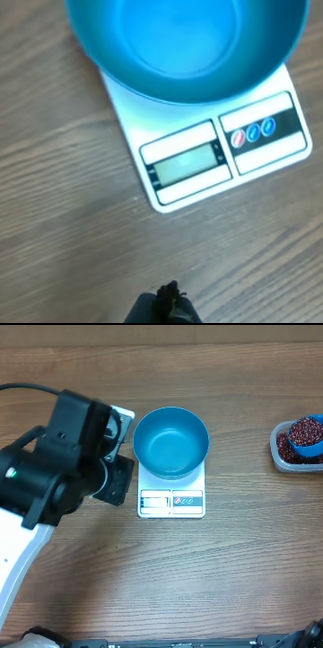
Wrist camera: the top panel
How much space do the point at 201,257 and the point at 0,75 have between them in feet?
0.782

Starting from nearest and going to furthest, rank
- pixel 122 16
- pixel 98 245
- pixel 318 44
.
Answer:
pixel 122 16 < pixel 98 245 < pixel 318 44

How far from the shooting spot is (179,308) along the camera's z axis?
83 mm

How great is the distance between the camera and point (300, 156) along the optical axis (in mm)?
372

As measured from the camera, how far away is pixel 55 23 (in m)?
0.379

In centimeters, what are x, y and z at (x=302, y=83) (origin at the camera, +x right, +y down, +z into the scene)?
(13.2, -7.2, 39.0)

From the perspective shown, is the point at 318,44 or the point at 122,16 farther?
the point at 318,44

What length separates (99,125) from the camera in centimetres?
37.5

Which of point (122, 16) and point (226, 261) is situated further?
point (226, 261)

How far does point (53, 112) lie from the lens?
37.3 centimetres

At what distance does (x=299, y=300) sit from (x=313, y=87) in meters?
0.195

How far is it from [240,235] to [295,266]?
2.27 inches

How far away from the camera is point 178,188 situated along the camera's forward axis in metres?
0.361

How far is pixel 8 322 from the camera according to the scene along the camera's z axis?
14.13 inches

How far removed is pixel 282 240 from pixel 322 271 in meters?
0.047

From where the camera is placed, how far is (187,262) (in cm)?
37.2

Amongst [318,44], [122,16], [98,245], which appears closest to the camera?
[122,16]

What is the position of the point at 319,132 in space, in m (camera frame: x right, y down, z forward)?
(0.147, -0.026, 0.388)

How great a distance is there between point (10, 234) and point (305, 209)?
0.860ft

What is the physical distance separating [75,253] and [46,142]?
0.101 m

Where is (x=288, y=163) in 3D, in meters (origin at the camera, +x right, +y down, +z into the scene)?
(0.114, 0.002, 0.377)

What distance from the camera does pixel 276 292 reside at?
37.5cm
